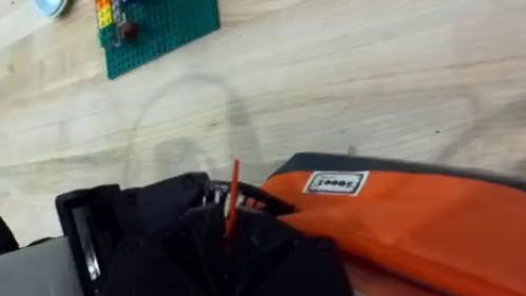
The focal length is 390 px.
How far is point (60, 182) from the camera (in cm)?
51.4
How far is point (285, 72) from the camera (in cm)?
30.8
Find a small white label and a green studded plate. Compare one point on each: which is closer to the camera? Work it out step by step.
Small white label: at (337, 183), depth: about 23.4 cm
Green studded plate: at (162, 21), depth: about 38.6 cm
Compare the depths: 23.4 < 38.6
Closer to the camera: small white label
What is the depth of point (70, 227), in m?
0.211
